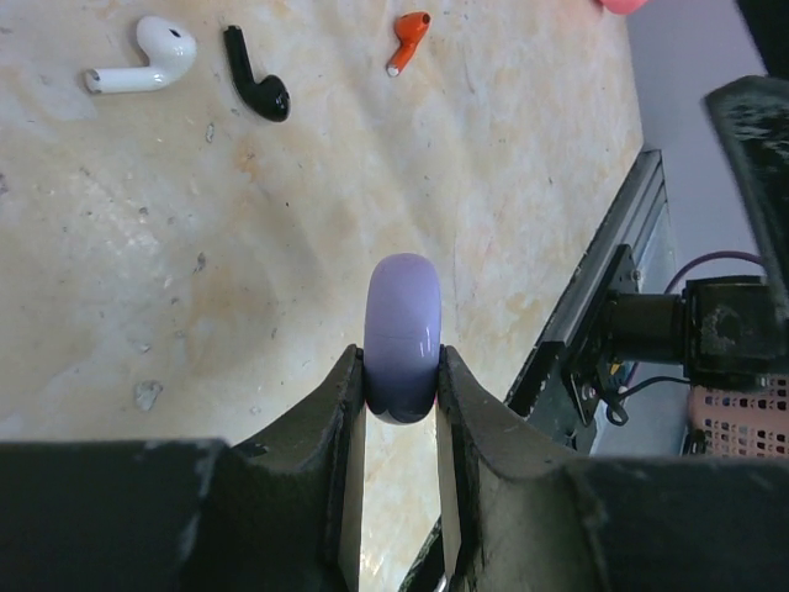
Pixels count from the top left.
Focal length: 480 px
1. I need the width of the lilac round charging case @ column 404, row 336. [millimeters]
about 19 mm
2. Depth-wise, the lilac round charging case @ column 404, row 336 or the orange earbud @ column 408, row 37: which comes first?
the lilac round charging case
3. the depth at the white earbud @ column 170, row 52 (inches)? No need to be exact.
about 5 in
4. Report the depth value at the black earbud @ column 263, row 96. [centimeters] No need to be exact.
about 16 cm
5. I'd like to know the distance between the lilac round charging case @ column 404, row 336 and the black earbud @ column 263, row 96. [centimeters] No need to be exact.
about 10 cm
